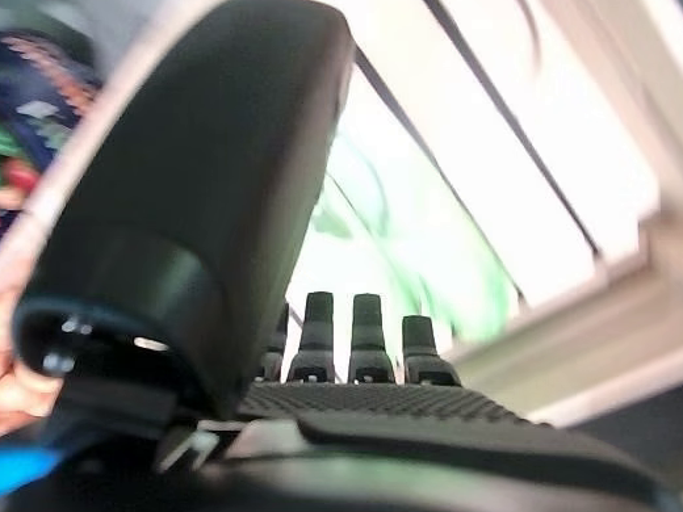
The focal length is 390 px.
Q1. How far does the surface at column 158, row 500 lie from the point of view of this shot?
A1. Approx. 4.5 cm.

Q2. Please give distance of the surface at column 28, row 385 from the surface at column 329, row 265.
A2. Approx. 40.0 cm.

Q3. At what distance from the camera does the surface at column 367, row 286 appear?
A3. Approx. 42.9 cm.

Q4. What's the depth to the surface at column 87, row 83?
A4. Approx. 63.9 cm.

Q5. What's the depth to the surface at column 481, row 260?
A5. Approx. 39.2 cm.

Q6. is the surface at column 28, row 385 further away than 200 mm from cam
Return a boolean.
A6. True

